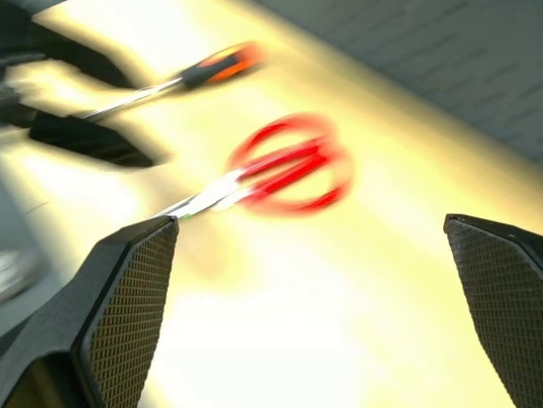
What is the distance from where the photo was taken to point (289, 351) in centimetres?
23.0

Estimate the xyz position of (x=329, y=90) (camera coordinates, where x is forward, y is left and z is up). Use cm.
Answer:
(35.5, -5.2, 10.3)

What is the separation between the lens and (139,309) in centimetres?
7.8

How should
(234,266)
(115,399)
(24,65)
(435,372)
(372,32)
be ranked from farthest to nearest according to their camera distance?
1. (372,32)
2. (234,266)
3. (435,372)
4. (24,65)
5. (115,399)

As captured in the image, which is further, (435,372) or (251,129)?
(251,129)

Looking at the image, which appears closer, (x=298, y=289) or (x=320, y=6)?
(x=298, y=289)

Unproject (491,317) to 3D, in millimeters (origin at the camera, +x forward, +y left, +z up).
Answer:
(85, -47, -24)

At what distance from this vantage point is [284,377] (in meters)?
0.222

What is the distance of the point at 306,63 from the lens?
15.03 inches

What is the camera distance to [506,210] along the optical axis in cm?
27.2

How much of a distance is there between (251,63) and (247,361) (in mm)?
278

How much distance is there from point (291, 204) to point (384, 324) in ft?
0.335

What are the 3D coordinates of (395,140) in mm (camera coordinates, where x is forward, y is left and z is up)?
(315, -99, 50)

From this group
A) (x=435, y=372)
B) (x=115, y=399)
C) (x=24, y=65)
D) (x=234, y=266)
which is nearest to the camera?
(x=115, y=399)

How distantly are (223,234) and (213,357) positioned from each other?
3.20 inches

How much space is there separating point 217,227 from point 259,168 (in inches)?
2.27

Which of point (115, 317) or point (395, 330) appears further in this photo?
point (395, 330)

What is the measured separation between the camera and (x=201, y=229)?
281 mm

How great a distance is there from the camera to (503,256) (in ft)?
0.262

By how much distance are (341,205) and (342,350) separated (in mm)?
100

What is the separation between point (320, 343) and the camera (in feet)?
0.758

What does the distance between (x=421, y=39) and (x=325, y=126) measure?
96 mm

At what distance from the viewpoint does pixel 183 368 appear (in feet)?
0.748
